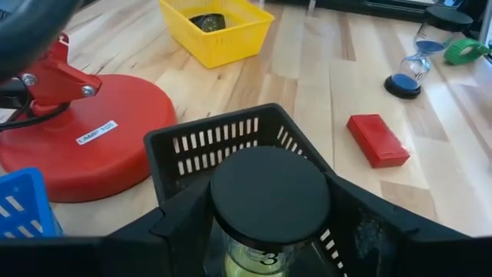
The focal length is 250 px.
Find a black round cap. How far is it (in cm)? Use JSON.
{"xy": [268, 191], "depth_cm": 9.0}
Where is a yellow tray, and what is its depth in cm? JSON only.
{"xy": [224, 48], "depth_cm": 32.4}
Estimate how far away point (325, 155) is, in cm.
25.2
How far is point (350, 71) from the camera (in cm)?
36.5
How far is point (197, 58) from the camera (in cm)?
35.0
